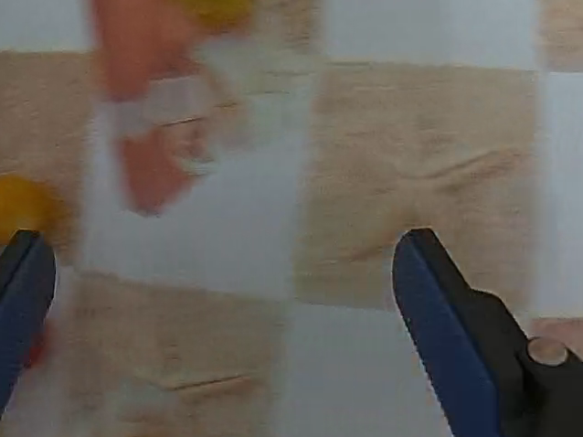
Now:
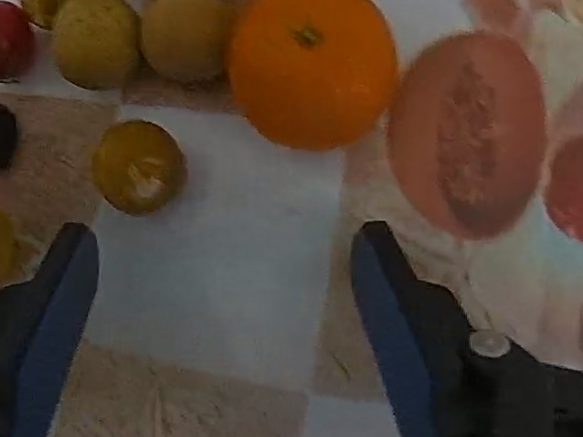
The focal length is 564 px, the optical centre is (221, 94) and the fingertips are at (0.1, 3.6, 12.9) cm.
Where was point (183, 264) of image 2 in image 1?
out of view
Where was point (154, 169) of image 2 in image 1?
out of view
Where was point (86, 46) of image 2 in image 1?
out of view
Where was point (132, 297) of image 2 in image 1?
[374, 9]
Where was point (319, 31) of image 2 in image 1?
out of view
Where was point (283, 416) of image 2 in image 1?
[526, 94]
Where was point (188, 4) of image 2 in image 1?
out of view
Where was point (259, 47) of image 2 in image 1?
out of view
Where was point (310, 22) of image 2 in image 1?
out of view
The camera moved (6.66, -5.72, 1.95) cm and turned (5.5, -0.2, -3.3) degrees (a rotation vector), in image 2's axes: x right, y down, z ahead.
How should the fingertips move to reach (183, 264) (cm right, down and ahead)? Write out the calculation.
Match in image 1: out of view, so can't triangulate
Depth by eye ~ 13.4 cm
Right of the camera ~ -0.9 cm
Down from the camera ~ 4.2 cm
From the fingertips = (right, down, depth) - fingertips = (-0.9, 4.2, 13.4) - (0.1, 3.6, 12.9) = (-1.0, 0.6, 0.5) cm
Would the fingertips close on that exact spot? yes
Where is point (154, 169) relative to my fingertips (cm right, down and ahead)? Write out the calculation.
Match in image 1: out of view, so can't triangulate
Depth by eye ~ 12.7 cm
Right of the camera = (x - centre x) * depth / focal length = (154 - 221) * 12.7 / 564 = -1.5 cm
Down from the camera = (y - centre y) * depth / focal length = (169 - 94) * 12.7 / 564 = 1.7 cm
From the fingertips = (right, down, depth) - fingertips = (-1.5, 1.7, 12.7) - (0.1, 3.6, 12.9) = (-1.6, -1.9, -0.2) cm
Would the fingertips close on that exact spot? no
